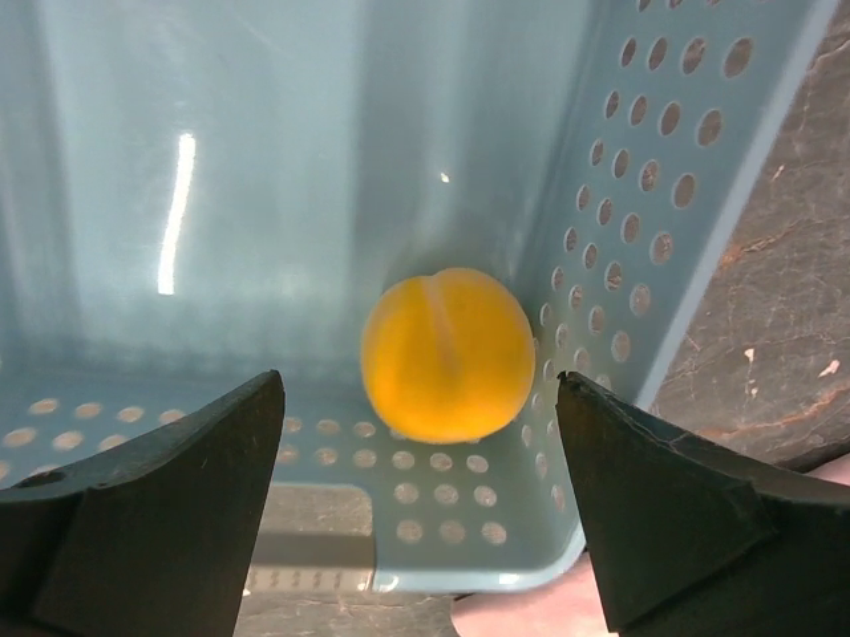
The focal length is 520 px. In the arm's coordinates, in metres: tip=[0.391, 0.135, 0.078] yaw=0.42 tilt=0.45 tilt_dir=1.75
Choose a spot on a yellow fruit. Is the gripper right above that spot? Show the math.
Yellow fruit: at (448, 354)
Spot straight below the gripper: (415, 360)
Gap right in the image ≈ 0.010 m
Gap up in the image ≈ 0.001 m
Image right, in the arm's axes = (cos(yaw), sin(yaw)) = (cos(0.42), sin(0.42)) = (0.913, 0.408)
Image up, in the arm's axes = (-sin(yaw), cos(yaw)) = (-0.408, 0.913)
Move = gap right · image right + gap up · image up = 0.010 · (0.913, 0.408) + 0.001 · (-0.408, 0.913) = (0.009, 0.005) m
Target = tip + move = (0.391, 0.135) + (0.009, 0.005) = (0.400, 0.140) m
Length of the move = √(0.009² + 0.005²) = 0.010 m
Lined up (within 0.02 m)? 0.010 < 0.02, so yes
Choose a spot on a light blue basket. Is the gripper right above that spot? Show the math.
Light blue basket: at (664, 266)
Spot straight below the gripper: (415, 360)
Gap right in the image ≈ 0.064 m
Gap up in the image ≈ 0.034 m
Image right, in the arm's axes = (cos(yaw), sin(yaw)) = (cos(0.42), sin(0.42)) = (0.913, 0.408)
Image up, in the arm's axes = (-sin(yaw), cos(yaw)) = (-0.408, 0.913)
Move = gap right · image right + gap up · image up = 0.064 · (0.913, 0.408) + 0.034 · (-0.408, 0.913) = (0.045, 0.057) m
Target = tip + move = (0.391, 0.135) + (0.045, 0.057) = (0.436, 0.192) m
Length of the move = √(0.045² + 0.057²) = 0.073 m
Lined up (within 0.02 m)? 0.073 ≥ 0.02, so no
